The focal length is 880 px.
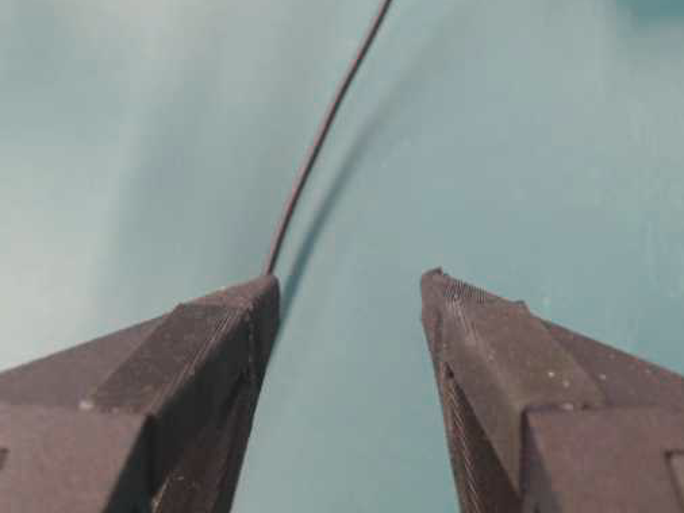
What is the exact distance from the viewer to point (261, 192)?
0.307 metres

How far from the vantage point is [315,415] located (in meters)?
0.263

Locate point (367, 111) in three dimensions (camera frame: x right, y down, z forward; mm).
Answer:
(9, -53, 320)

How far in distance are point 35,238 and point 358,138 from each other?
118mm

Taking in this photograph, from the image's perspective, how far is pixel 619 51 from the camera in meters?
0.326

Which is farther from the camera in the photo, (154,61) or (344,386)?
(154,61)

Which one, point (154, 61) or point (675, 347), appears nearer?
point (675, 347)

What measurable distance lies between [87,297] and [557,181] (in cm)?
16.3

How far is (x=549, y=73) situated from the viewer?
323 millimetres

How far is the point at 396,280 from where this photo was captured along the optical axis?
28.4 cm

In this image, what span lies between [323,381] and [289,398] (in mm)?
12

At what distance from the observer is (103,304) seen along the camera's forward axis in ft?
0.953

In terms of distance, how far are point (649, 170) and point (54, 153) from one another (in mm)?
212

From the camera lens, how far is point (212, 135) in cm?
32.2

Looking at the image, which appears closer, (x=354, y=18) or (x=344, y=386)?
(x=344, y=386)

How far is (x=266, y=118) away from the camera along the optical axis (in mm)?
324

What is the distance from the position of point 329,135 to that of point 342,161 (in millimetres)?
12

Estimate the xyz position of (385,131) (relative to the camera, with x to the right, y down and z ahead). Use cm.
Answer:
(1.6, -4.5, 31.5)

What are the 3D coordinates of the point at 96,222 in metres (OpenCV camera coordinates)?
(-0.085, -0.012, 0.307)

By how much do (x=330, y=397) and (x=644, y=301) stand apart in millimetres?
102

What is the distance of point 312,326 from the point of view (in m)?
0.278
